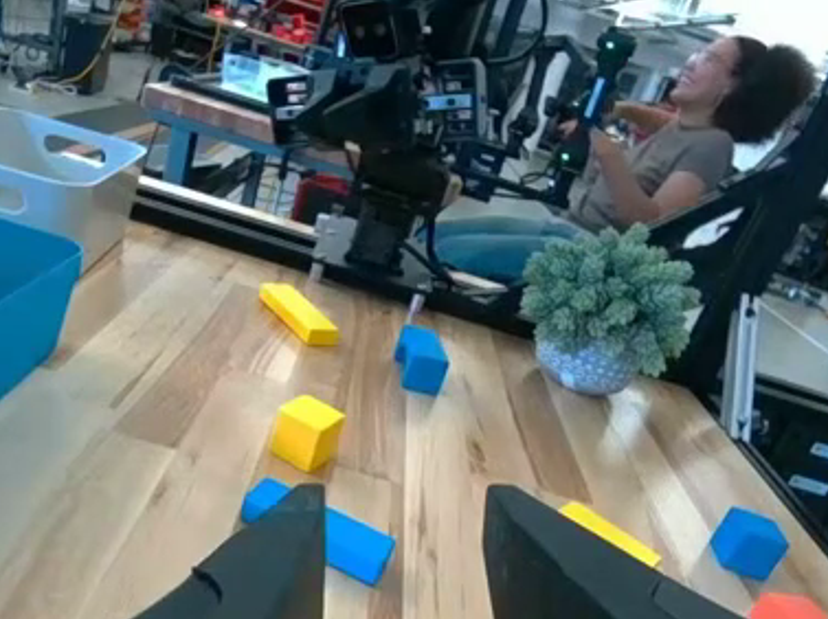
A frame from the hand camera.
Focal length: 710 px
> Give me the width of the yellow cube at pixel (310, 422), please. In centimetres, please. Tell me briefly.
The width across the yellow cube at pixel (310, 422) works out to 3.7 cm.
